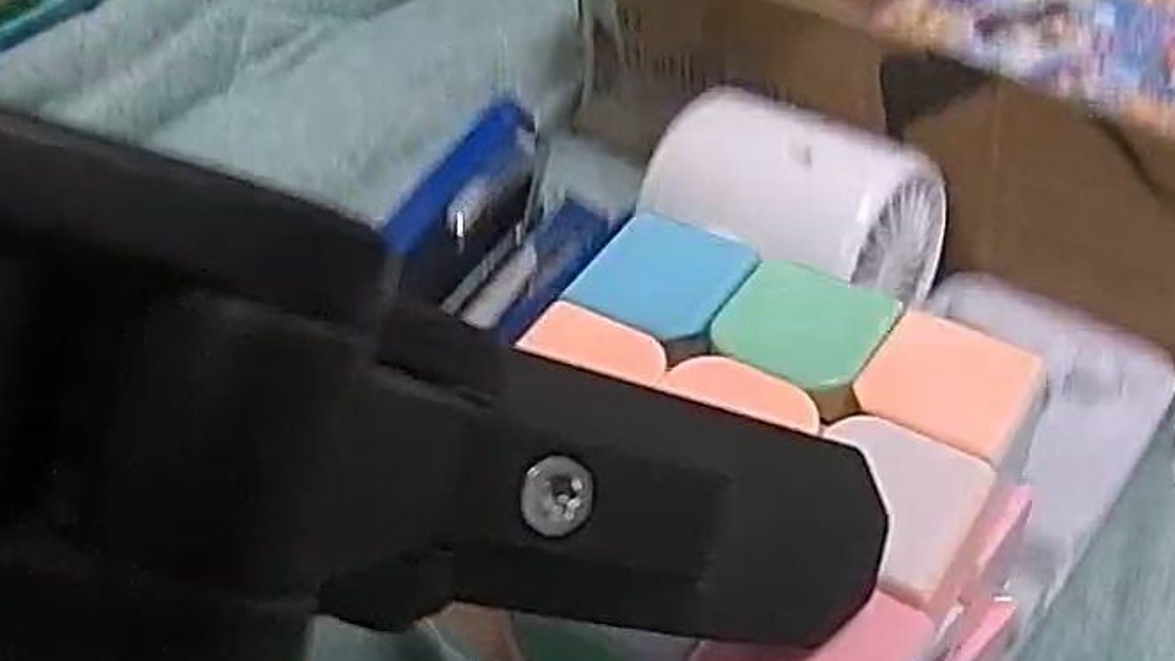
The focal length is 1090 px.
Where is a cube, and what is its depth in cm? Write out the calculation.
Pixel: (886, 405)
Opposite edges: (875, 354), (1032, 419)
Span in pixels = √((1032 − 875)² + (419 − 354)²) = 170 px
Real span ≈ 2.0 cm
Distance = focal length × real span ÷ span in pixels = 1090 × 2.0 ÷ 170 = 12.8 cm
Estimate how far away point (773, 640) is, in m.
0.101
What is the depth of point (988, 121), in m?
0.238
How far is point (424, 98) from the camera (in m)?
0.374
